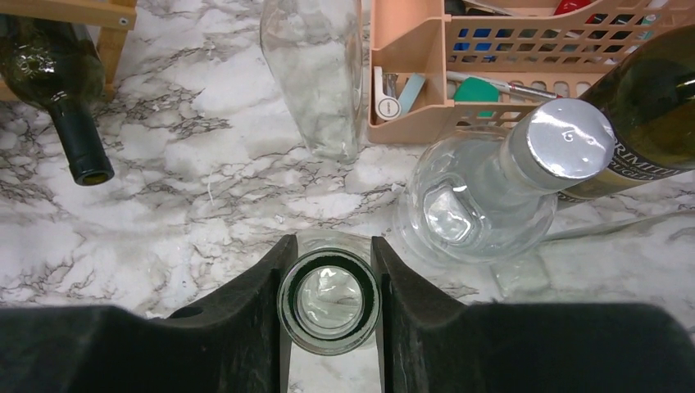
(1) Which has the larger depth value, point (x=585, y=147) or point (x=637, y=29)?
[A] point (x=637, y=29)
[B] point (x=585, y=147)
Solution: A
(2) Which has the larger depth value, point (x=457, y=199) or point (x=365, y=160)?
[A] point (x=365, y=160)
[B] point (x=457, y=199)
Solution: A
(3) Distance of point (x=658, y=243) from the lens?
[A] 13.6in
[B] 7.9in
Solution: A
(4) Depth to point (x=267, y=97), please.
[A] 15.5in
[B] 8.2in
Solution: A
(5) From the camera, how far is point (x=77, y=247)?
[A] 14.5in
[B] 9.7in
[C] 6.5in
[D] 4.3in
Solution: A
